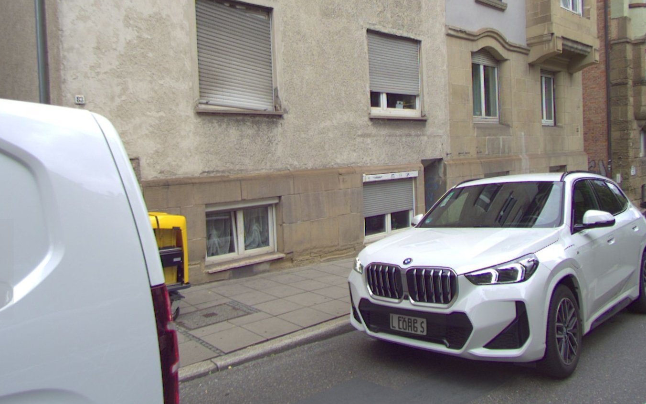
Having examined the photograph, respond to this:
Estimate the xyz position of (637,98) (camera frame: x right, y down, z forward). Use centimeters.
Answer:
(1328, -425, 2122)

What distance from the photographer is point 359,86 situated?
30.0 ft

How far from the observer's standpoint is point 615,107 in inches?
840

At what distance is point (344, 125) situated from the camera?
8.84 meters

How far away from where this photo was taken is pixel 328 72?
854 centimetres

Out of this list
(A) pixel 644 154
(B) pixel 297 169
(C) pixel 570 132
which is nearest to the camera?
(B) pixel 297 169

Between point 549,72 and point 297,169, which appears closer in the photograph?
point 297,169

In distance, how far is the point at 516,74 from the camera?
13796 millimetres

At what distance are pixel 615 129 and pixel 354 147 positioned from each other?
56.6ft

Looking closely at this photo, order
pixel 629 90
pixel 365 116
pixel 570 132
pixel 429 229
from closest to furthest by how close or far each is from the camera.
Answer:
pixel 429 229
pixel 365 116
pixel 570 132
pixel 629 90

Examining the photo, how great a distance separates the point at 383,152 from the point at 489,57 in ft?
18.2

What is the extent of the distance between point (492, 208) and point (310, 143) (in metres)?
3.29

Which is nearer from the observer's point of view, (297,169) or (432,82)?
(297,169)

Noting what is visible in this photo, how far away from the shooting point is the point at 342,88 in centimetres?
876

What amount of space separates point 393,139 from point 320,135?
208 cm

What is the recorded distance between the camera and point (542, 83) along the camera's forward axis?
14990mm

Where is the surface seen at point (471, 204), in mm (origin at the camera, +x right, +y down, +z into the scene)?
(1871, 25, 6188)

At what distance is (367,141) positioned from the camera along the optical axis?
932 cm

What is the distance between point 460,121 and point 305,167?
5261 mm

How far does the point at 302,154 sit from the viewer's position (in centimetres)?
817

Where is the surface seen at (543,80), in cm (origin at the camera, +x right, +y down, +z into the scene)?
(670, -358, 1495)

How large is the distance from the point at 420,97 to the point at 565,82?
818 cm

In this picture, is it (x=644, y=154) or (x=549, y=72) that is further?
(x=644, y=154)
